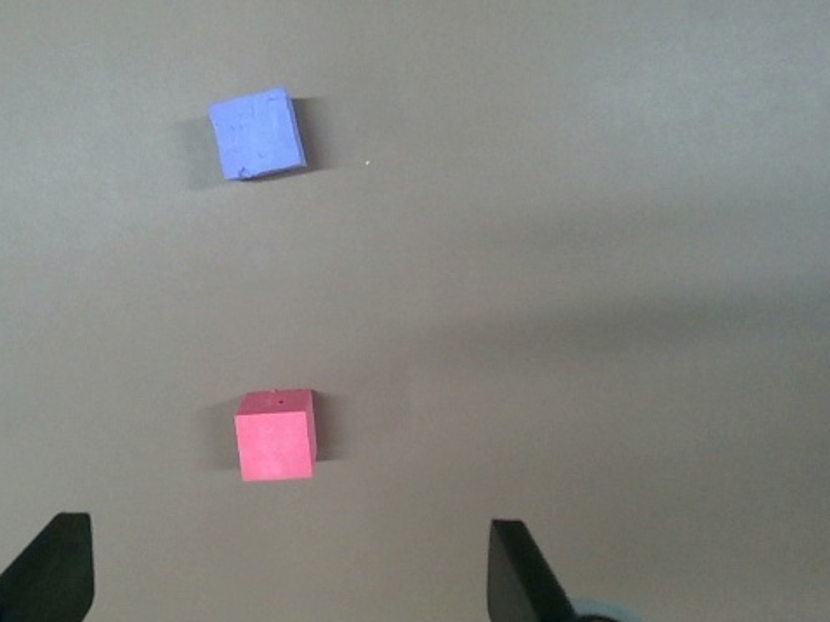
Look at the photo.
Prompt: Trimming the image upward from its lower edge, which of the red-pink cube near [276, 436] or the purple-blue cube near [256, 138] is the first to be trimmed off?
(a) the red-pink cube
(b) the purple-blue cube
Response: (a) the red-pink cube

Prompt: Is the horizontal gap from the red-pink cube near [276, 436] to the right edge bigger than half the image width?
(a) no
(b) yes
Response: (b) yes

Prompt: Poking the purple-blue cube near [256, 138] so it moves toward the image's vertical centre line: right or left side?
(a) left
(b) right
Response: (a) left

